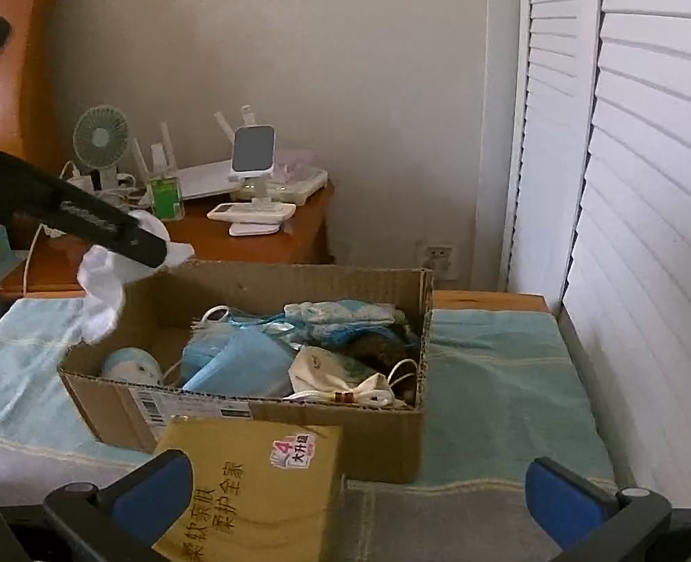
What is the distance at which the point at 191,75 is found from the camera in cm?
90.5

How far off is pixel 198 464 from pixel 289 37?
826mm

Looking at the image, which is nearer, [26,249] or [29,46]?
[29,46]

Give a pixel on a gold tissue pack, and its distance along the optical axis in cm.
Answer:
[254, 509], 20.5 cm

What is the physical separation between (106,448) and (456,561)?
24.3cm

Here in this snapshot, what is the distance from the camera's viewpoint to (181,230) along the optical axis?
2.592 ft

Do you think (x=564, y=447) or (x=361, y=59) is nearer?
(x=564, y=447)

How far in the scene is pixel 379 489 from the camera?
280 millimetres

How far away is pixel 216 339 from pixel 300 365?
0.279 ft

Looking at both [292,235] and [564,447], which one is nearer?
[564,447]

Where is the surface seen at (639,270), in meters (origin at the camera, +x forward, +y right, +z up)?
(0.304, 0.193, 0.011)

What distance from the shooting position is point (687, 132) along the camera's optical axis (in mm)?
234

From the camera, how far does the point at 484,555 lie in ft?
0.76

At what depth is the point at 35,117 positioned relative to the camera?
0.80 meters

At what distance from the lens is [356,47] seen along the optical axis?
2.828 ft

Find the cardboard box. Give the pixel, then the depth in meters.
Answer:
[268,411], 0.262 meters

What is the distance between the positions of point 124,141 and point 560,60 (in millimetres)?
649

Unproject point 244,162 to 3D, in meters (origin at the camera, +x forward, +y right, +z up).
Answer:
(0.755, -0.151, 0.179)

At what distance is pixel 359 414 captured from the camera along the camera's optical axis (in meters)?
0.26
